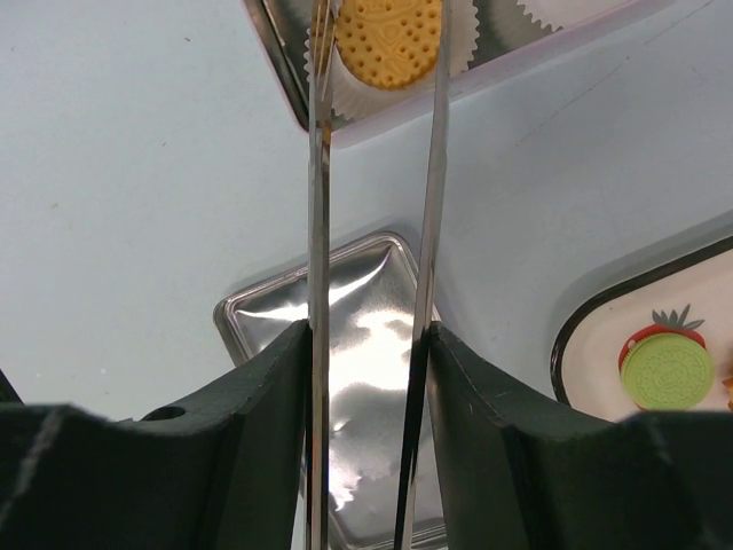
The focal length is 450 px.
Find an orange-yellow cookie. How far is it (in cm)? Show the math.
Pixel: (391, 40)
Endpoints: (337, 45), (438, 45)
Span in the image = 438 - 337 = 101 px
Real span ~ 4.3 cm
Distance from the camera = focal length * real span / span in the image = 450 * 4.3 / 101 = 19.2 cm
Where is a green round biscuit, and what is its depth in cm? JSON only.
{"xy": [669, 369], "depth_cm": 23.8}
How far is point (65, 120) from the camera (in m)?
0.248
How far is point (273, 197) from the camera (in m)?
0.247
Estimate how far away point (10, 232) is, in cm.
26.5
